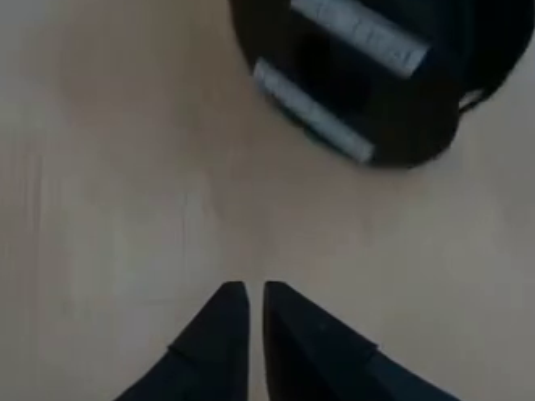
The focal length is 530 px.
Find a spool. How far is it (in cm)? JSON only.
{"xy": [387, 26], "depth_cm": 12.1}
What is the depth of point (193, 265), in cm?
15.4
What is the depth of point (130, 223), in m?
0.158
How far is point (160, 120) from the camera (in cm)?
16.8
